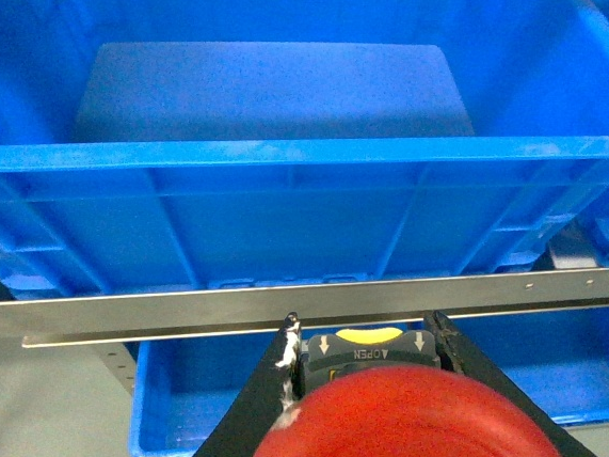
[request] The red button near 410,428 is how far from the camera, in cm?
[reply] approx. 6 cm
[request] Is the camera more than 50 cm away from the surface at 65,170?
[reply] nope
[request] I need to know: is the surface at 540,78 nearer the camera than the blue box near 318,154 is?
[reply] nope
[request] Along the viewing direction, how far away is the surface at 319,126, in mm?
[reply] approx. 448 mm
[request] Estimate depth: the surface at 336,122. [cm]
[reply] approx. 45 cm
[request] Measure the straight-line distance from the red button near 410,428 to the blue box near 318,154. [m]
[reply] approx. 0.15 m
